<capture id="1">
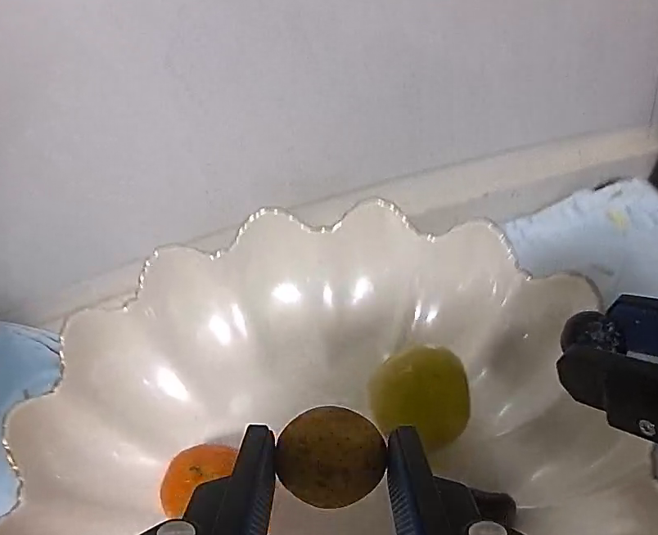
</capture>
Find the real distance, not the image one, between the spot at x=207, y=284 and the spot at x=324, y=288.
Approximately 6.6 cm.

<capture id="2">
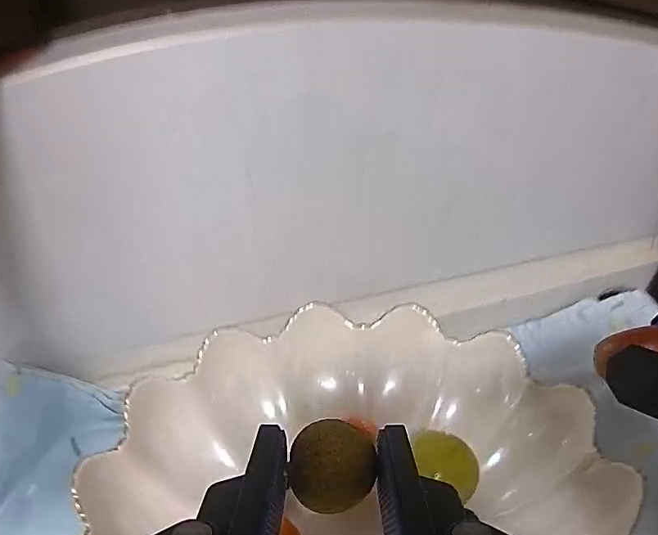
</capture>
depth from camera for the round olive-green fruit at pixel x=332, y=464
Approximately 10.6 cm.

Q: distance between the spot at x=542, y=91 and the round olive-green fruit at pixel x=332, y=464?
Approximately 28.9 cm.

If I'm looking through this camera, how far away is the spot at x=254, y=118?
Approximately 25.8 cm.

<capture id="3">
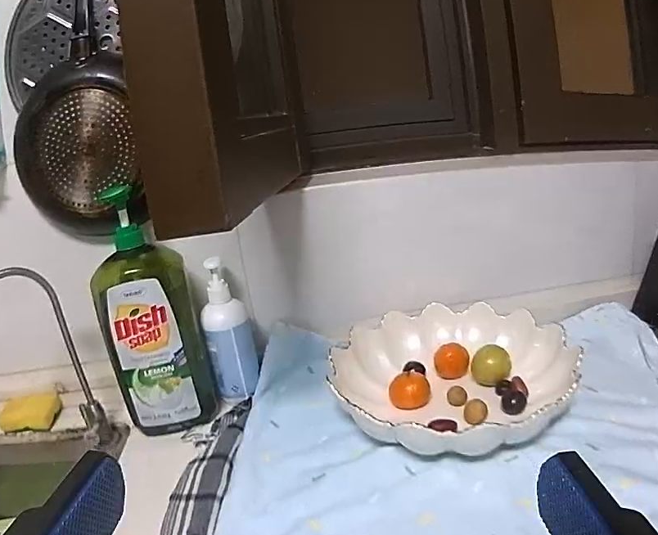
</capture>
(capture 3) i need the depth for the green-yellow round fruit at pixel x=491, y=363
Approximately 54.8 cm.

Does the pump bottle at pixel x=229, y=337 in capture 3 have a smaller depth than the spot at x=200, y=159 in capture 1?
No.

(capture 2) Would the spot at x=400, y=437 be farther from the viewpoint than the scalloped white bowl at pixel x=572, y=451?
No.

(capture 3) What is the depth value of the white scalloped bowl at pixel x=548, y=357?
Approximately 54.4 cm.

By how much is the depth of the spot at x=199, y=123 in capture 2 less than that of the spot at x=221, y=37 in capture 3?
9.3 cm.

